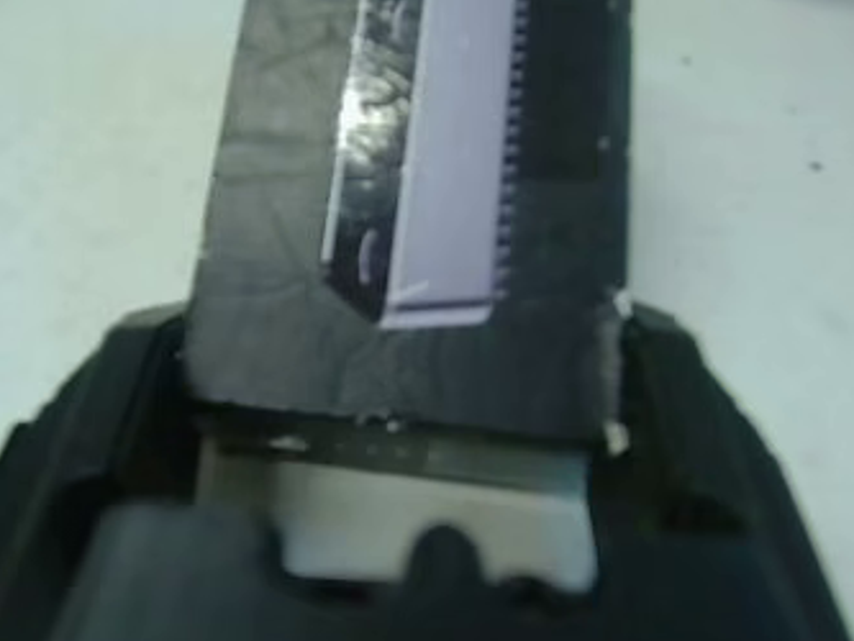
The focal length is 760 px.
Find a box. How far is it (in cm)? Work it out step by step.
Location: (414, 247)
Endpoints: (231, 81), (626, 107)
Apparent size = √((626 − 231)² + (107 − 81)²) = 396 px
True size ≈ 5.6 cm
Depth = focal length × true size ÷ apparent size = 760 × 5.6 ÷ 396 = 10.7 cm
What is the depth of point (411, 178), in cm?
10.2
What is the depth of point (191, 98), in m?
0.171
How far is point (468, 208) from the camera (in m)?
0.100
